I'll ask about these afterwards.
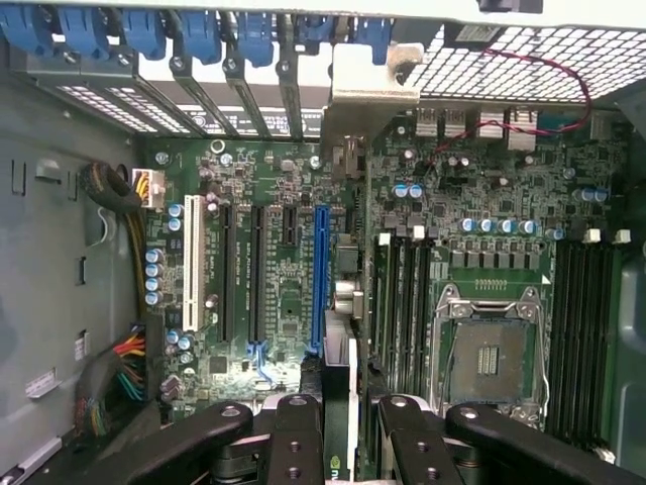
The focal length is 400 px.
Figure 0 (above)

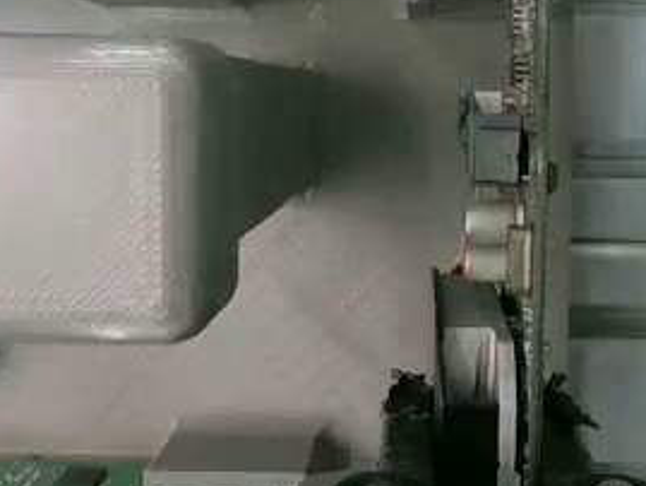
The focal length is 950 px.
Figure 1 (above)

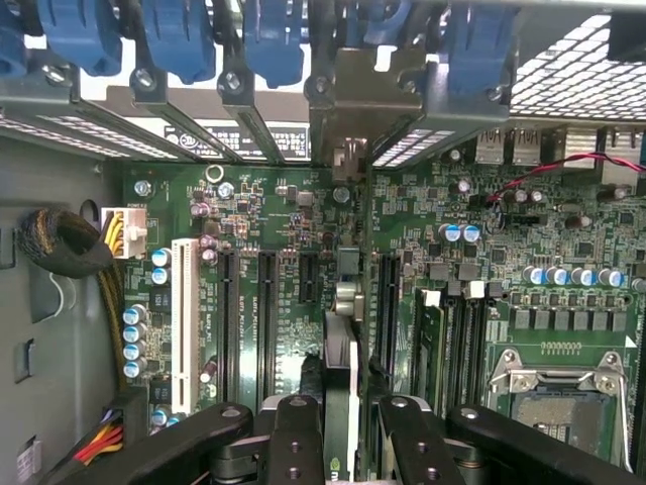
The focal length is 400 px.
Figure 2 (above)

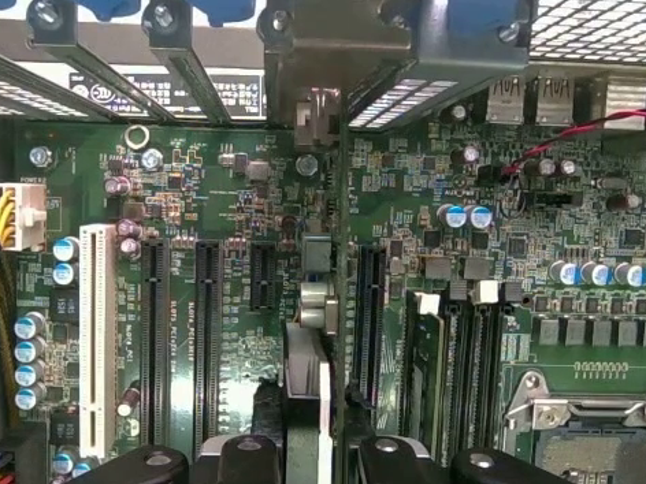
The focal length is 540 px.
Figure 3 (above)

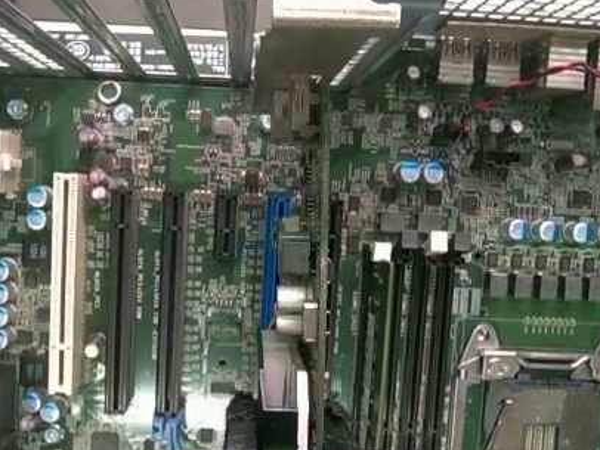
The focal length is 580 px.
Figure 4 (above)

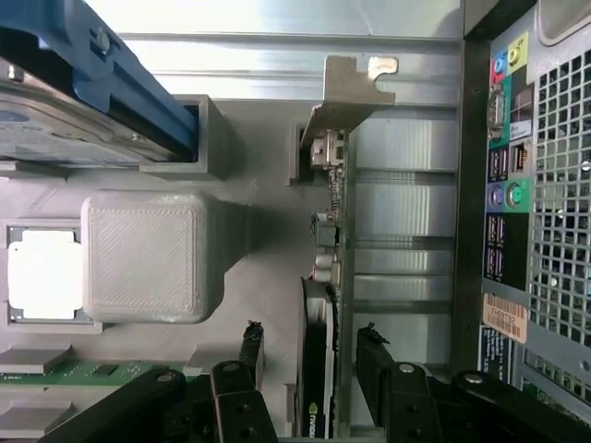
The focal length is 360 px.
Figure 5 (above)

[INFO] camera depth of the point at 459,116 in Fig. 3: 19.8 centimeters
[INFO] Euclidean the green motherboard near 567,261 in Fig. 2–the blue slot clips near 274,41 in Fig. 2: 19.5 centimeters
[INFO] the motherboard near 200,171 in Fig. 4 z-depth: 23.2 centimeters
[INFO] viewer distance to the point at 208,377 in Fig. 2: 19.9 centimeters
